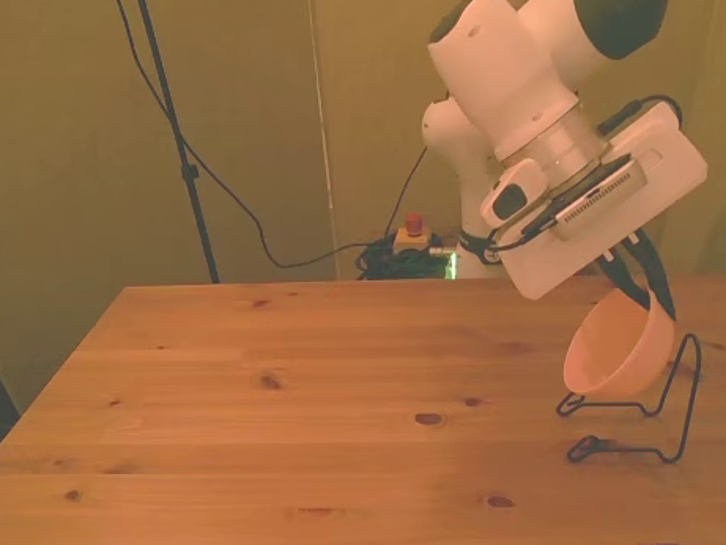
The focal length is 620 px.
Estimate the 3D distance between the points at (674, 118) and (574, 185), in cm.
10.8
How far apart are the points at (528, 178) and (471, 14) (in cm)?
14.2
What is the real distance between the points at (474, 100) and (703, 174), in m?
0.212
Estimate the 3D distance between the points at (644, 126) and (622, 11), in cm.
9.5
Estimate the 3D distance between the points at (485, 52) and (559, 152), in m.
0.102
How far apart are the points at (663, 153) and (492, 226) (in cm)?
16.1
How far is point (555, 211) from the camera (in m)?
0.568
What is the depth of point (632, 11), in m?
0.518
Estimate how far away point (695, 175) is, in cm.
54.9
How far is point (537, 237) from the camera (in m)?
0.579
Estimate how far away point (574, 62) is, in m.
0.562
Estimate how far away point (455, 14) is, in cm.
52.0
